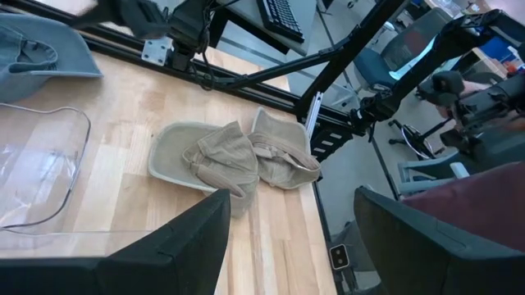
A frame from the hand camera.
<question>The gripper must shift which way to line up with the grey hat near (203, 158), left or right? Tell me briefly.</question>
<answer>My answer: left.</answer>
<question>How much further along its pointing direction must the tool tip go to reach the level of the grey hat near (203, 158)? I need it in meters. A rough figure will do. Tell me briefly.</question>
<answer>0.40 metres ahead.</answer>
